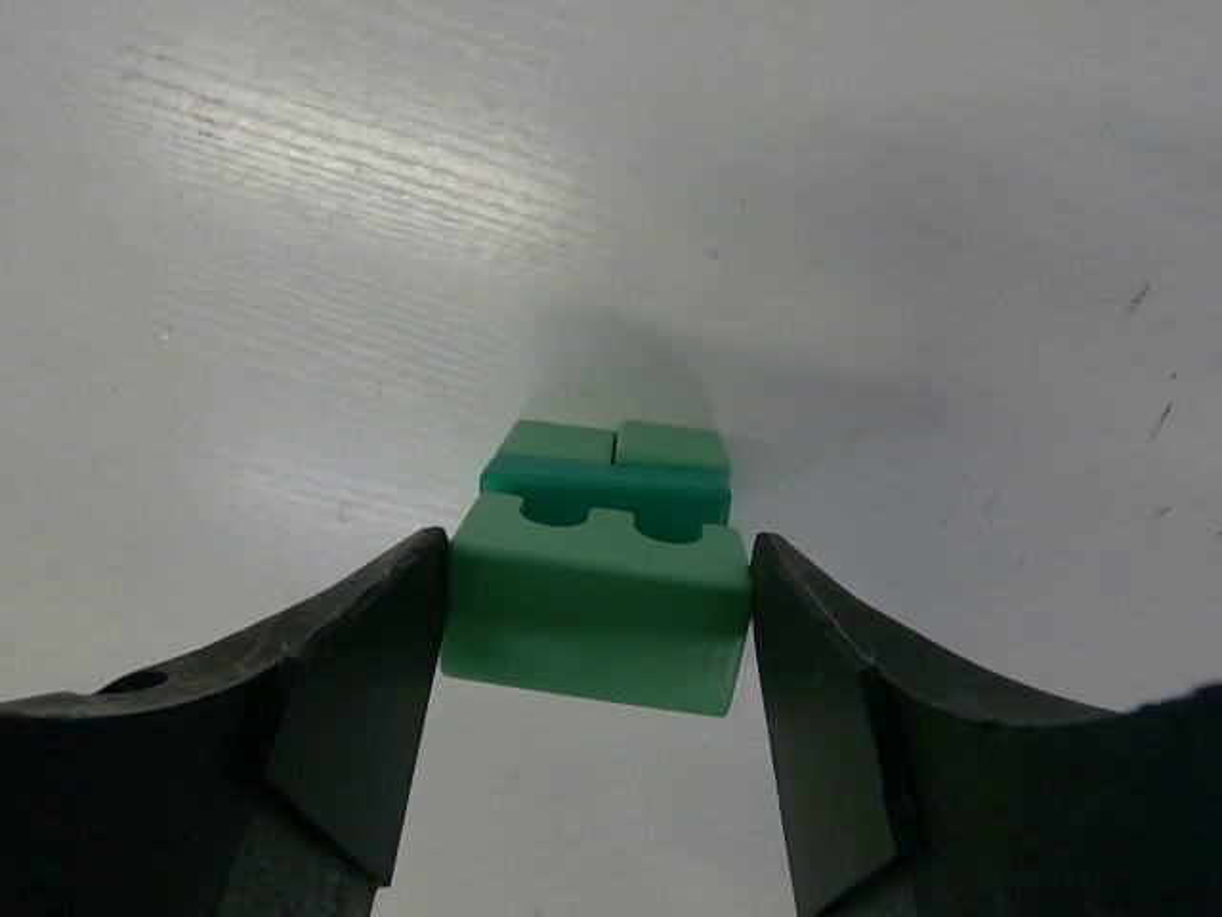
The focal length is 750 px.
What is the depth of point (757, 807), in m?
0.26
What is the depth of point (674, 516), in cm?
17.1
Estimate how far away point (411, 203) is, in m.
0.20
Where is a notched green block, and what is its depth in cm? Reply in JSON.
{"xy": [592, 610], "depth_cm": 14.2}
